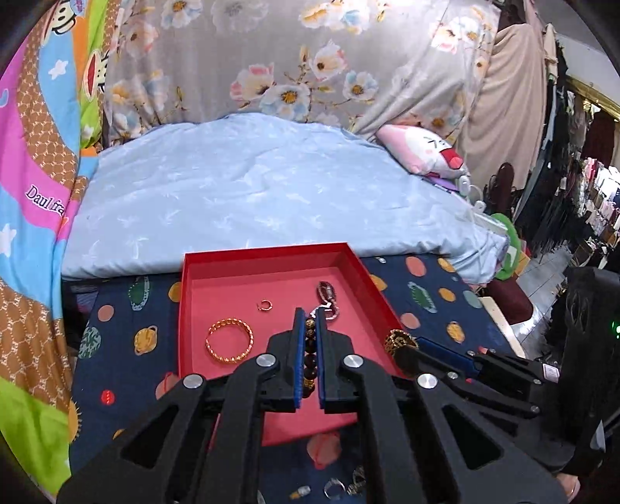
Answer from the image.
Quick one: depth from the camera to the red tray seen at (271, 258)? approx. 0.338 m
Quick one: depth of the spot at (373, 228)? approx. 0.451 m
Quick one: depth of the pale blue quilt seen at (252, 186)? approx. 0.490 m
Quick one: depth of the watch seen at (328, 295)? approx. 0.324 m
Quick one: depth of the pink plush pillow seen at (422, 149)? approx. 0.851 m
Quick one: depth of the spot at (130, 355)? approx. 0.206 m
